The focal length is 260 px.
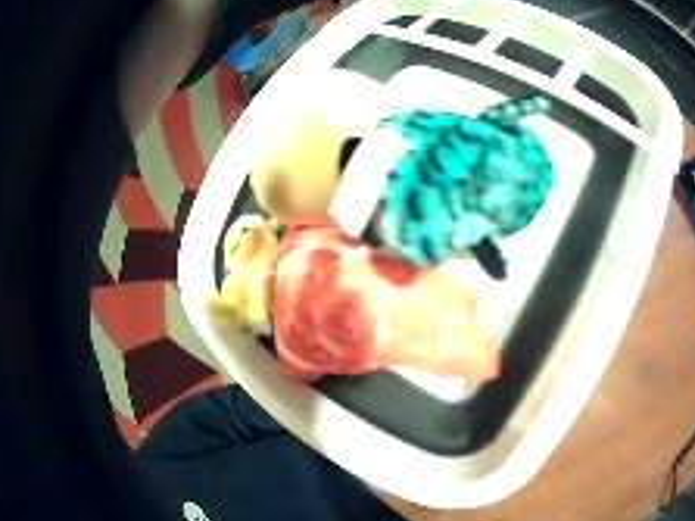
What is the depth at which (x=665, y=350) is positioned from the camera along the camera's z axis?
0.345 feet

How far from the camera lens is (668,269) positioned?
0.116 metres

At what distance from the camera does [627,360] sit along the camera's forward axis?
133 millimetres

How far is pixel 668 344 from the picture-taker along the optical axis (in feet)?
0.340

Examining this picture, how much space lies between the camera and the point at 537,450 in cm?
8.4

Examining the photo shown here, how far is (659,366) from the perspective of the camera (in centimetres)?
10.7

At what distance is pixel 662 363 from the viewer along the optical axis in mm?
105

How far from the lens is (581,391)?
7.9 centimetres
